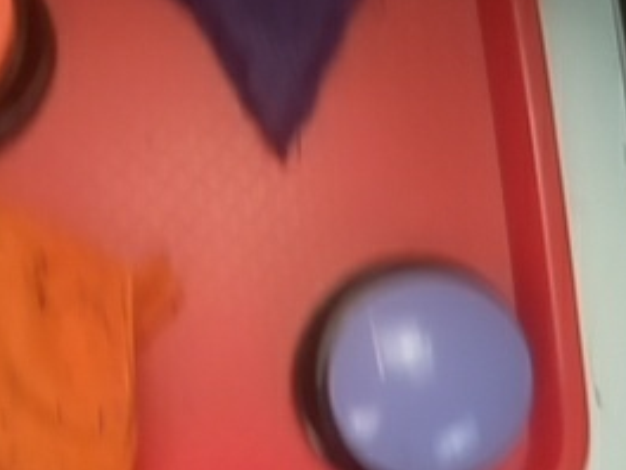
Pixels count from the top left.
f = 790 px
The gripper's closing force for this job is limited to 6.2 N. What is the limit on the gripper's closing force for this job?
The gripper's closing force is limited to 6.2 N.

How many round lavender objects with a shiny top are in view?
There is one round lavender object with a shiny top.

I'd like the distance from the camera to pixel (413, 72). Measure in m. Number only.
0.311

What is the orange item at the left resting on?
The orange item is resting on the red tray.

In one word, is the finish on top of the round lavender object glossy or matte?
Glossy

